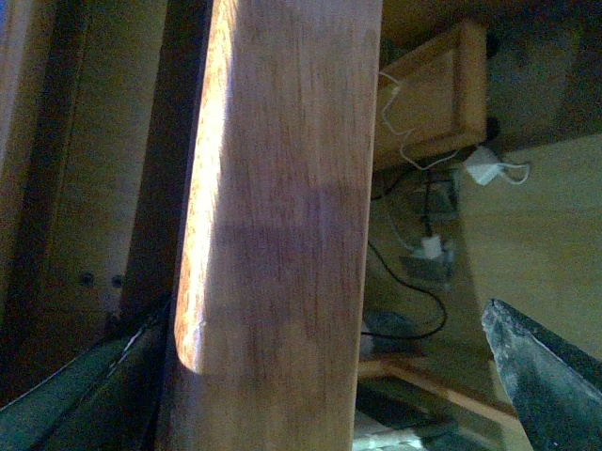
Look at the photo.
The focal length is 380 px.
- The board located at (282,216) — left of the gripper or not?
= yep
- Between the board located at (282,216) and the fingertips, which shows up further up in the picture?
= the board located at (282,216)
